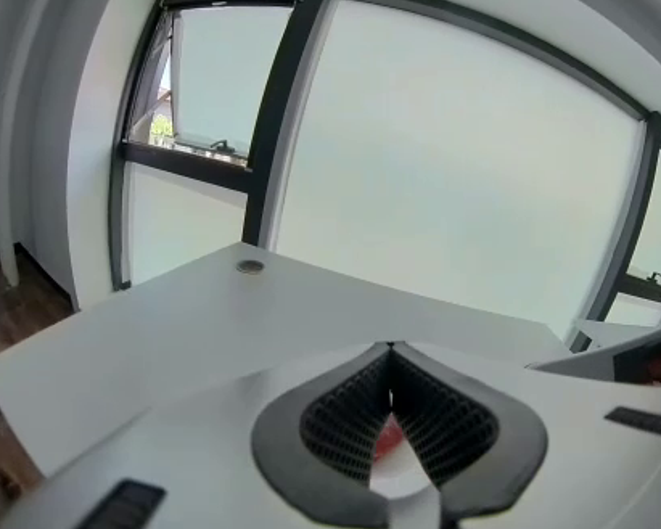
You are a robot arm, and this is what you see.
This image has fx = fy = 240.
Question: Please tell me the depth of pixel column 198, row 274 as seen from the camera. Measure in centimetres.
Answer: 47.4 cm

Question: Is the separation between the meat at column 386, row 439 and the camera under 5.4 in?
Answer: no

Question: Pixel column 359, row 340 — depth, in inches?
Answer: 15.6 in

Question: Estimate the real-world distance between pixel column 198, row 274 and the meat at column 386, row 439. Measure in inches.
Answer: 16.8 in

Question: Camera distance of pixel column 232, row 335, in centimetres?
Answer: 35.3 cm

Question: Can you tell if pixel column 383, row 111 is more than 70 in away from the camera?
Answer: no

